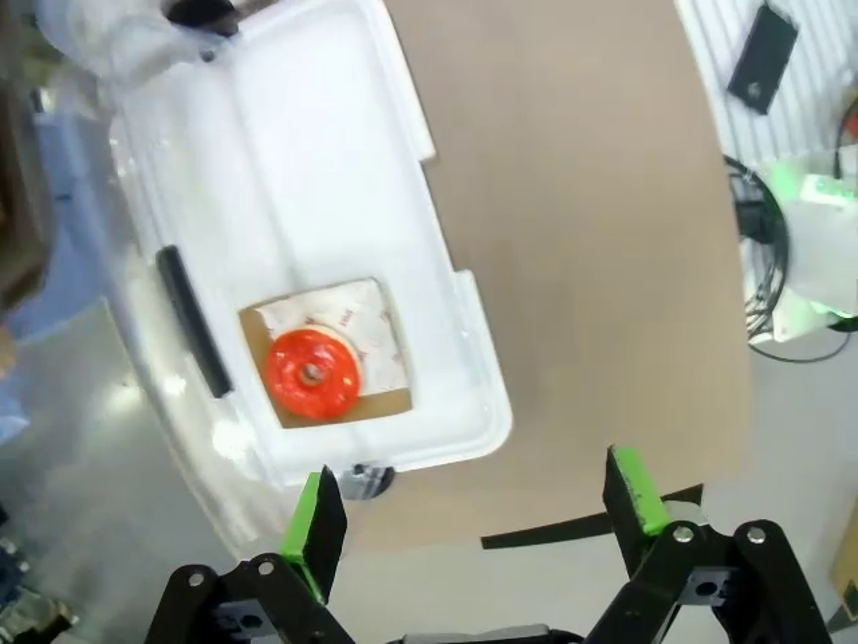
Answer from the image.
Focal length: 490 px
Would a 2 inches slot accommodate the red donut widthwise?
No

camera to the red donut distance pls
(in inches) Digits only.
16.6

